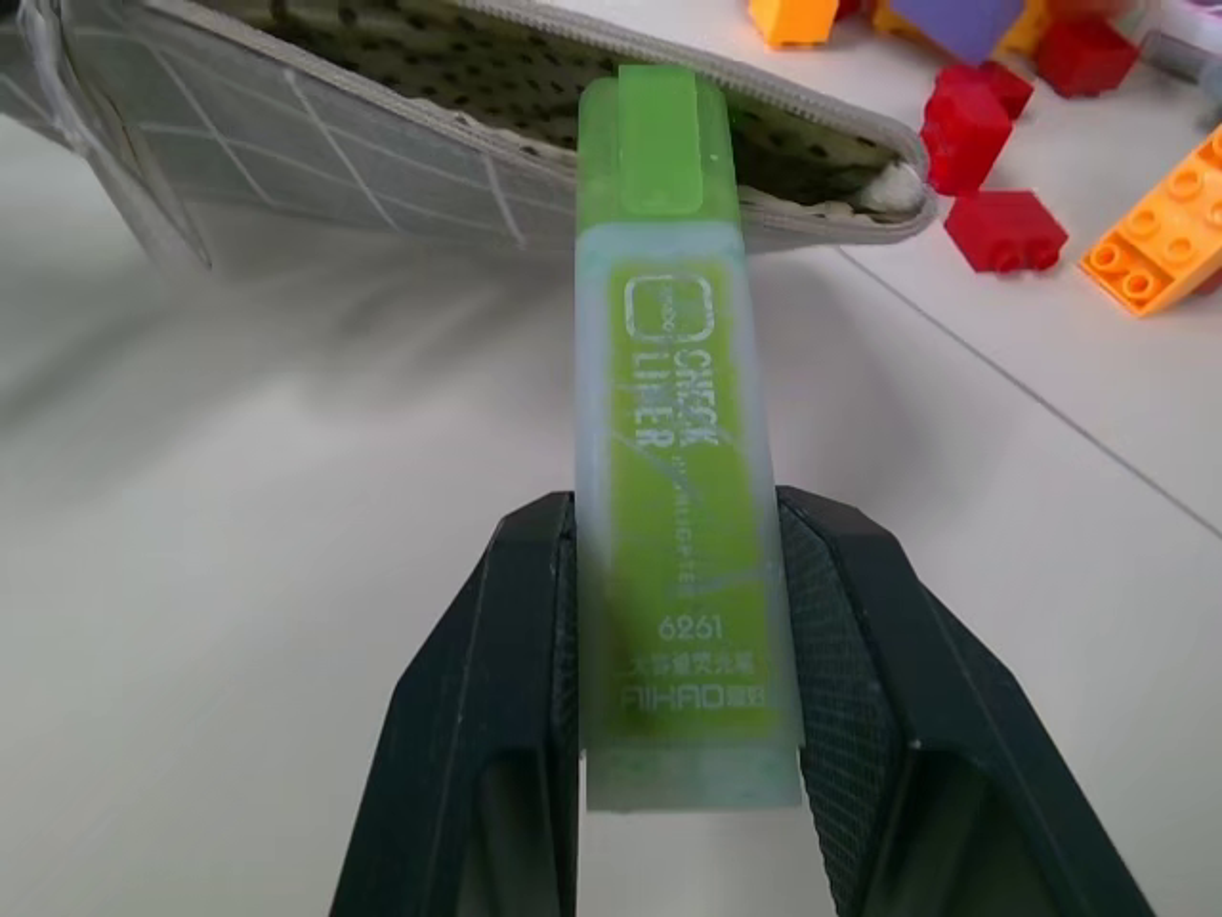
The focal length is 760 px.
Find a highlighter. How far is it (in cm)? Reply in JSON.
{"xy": [676, 384], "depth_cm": 9.3}
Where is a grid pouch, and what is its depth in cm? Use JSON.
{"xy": [384, 115], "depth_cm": 13.1}
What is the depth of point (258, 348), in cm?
21.3
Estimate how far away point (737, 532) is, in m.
0.084
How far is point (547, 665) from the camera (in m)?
0.063
